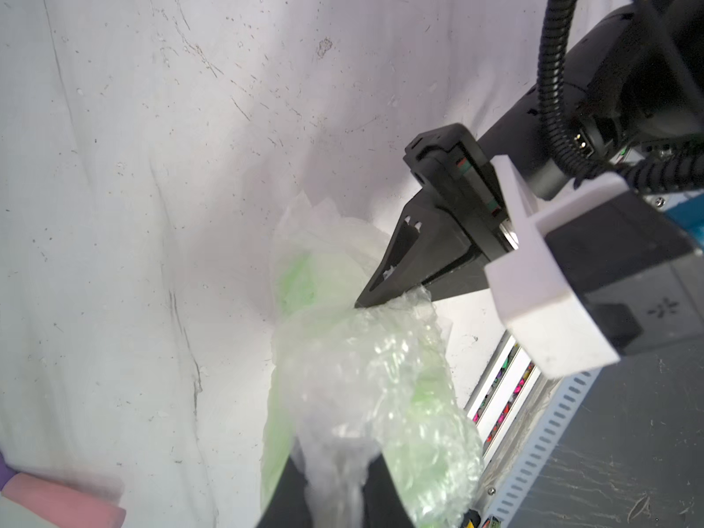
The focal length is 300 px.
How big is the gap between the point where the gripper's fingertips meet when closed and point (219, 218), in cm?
20.6

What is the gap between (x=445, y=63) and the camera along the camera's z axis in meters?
0.259

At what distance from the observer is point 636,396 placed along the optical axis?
0.379 meters

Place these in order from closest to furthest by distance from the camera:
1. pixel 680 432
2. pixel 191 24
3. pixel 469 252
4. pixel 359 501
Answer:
1. pixel 359 501
2. pixel 469 252
3. pixel 191 24
4. pixel 680 432

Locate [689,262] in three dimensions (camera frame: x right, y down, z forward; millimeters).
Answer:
(77, 0, 71)

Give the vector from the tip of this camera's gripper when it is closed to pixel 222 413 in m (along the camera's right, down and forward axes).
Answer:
(-0.122, 0.086, 0.186)

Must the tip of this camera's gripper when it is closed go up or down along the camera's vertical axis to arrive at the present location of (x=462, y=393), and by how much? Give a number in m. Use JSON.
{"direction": "down", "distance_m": 0.083}

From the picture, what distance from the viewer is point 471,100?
26.9 centimetres

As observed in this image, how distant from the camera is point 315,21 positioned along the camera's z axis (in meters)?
0.234

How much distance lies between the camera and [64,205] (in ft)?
0.734

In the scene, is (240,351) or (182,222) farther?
(240,351)

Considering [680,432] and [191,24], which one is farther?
[680,432]

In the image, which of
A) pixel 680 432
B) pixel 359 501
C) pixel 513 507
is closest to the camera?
pixel 359 501

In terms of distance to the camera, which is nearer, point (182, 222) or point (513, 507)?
point (182, 222)

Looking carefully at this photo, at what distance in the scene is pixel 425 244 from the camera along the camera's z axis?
15.8 cm

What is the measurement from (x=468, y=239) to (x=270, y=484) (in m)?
0.129

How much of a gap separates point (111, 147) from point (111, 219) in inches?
2.09

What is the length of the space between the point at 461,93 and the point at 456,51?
0.032m

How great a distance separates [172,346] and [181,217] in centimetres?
10.9

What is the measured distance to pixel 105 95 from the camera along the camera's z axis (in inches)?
8.47

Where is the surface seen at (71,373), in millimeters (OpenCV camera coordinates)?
(-245, 89, 249)

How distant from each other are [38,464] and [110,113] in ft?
0.979

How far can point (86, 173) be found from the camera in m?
0.223

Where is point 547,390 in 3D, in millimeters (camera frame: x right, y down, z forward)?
(225, 136, 353)

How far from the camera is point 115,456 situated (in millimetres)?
270

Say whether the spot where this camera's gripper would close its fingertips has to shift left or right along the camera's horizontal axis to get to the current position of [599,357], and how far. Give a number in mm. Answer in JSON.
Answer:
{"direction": "right", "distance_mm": 75}
